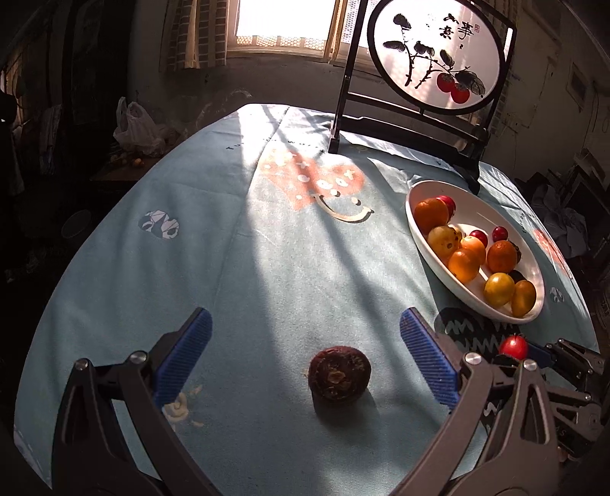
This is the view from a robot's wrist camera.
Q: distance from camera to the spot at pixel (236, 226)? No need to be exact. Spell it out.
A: two hundred twenty-nine millimetres
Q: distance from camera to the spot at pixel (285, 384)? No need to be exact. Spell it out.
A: one hundred forty millimetres
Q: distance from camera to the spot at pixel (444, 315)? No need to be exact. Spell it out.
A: one hundred ninety-five millimetres
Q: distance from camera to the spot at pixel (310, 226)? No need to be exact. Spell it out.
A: two hundred forty-nine millimetres
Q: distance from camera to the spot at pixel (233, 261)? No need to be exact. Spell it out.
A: two hundred three millimetres
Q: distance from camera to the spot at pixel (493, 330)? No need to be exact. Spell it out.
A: one hundred eighty-three millimetres
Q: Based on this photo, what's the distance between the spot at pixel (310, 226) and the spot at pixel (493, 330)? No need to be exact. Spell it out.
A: two hundred forty-two millimetres
